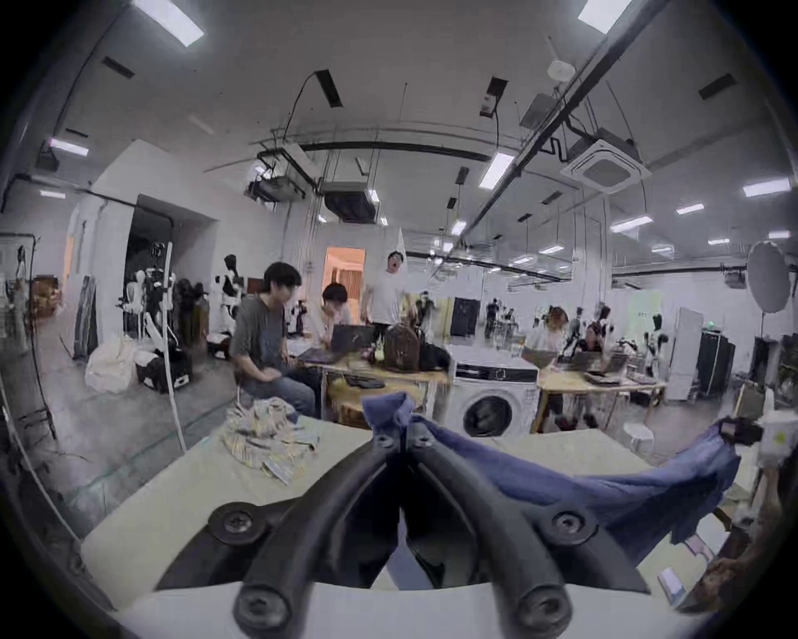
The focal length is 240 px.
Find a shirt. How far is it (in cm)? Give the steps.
Position in the image: (389, 287)
Opposite edges: (371, 296), (402, 298)
Size in pixels = sqrt((402 - 371)^2 + (298 - 296)^2) = 31 px
True size: about 39.4 cm
Depth = focal length * true size / size in pixels = 240 * 39.4 / 31 = 305.0 cm
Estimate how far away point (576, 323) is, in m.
4.447
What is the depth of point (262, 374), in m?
1.290
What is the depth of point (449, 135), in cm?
329.6
